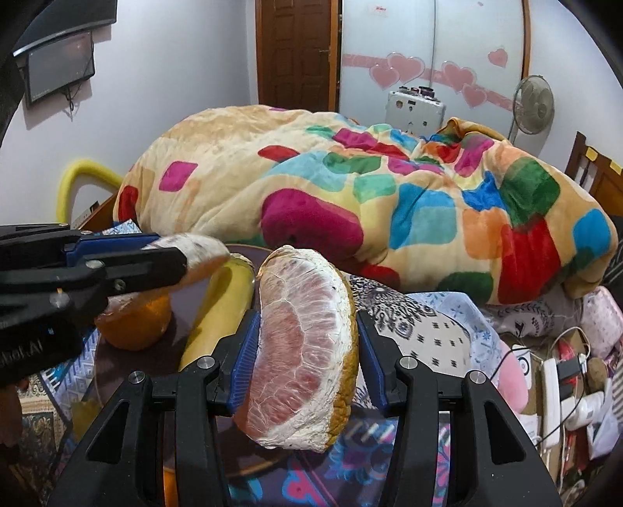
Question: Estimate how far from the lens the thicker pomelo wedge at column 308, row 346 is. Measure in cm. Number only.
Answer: 10

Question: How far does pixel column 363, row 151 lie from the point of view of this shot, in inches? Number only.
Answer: 26

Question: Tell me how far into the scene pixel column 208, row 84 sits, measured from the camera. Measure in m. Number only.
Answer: 1.52

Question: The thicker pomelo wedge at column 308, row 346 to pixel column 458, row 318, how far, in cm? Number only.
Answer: 29

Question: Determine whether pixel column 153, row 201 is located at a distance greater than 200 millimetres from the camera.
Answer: yes

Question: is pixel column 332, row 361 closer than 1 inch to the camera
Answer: no

